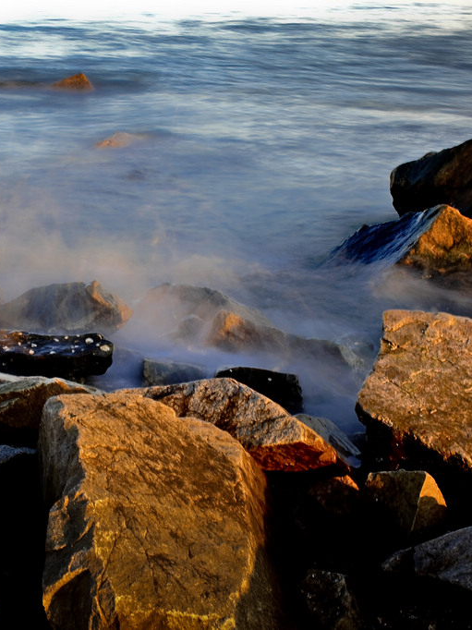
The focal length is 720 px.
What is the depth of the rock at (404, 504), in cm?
232.6
